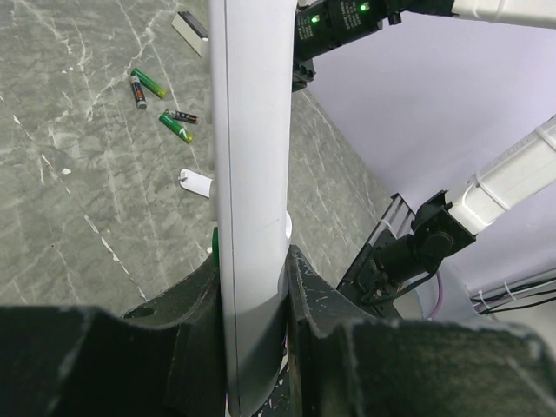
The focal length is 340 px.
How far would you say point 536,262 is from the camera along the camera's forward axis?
2.300ft

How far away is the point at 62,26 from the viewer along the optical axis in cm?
36.2

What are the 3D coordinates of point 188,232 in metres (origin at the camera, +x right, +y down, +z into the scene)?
(-0.087, 0.021, 0.333)

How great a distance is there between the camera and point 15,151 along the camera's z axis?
26.1cm

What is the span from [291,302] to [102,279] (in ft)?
0.71

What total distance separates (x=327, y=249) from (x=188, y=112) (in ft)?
0.85

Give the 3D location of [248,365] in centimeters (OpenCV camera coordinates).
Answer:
(-0.8, 4.5, 9.8)

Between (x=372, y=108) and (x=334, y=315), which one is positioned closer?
(x=334, y=315)

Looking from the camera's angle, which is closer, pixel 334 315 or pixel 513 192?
pixel 334 315

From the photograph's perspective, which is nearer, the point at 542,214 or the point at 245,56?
the point at 245,56

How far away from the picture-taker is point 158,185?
33.8cm

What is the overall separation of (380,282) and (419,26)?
1.661ft

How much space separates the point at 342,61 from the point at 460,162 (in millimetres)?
333

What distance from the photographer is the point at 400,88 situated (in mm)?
711

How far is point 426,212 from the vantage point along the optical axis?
0.48 meters

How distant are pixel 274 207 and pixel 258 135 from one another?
18mm

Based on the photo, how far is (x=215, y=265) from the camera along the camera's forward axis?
11.0 centimetres

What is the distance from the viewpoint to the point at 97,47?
38.1 centimetres

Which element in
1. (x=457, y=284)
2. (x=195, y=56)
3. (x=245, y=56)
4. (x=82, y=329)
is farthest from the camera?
(x=457, y=284)

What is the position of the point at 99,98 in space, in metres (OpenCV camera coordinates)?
(-0.181, -0.115, 0.345)

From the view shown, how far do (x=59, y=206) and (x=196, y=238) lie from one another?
12.0 cm

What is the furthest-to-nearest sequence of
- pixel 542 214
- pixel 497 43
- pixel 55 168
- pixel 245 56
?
pixel 542 214
pixel 497 43
pixel 55 168
pixel 245 56

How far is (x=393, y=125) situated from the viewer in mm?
744
